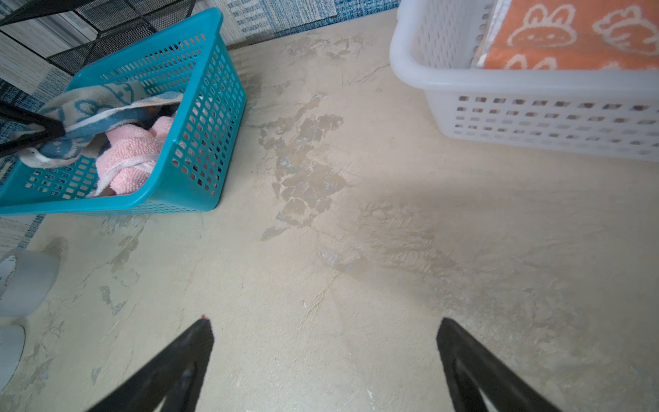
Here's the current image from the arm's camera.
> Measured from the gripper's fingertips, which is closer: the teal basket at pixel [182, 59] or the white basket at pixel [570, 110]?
white basket
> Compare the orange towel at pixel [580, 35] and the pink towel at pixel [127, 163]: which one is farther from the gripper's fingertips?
orange towel
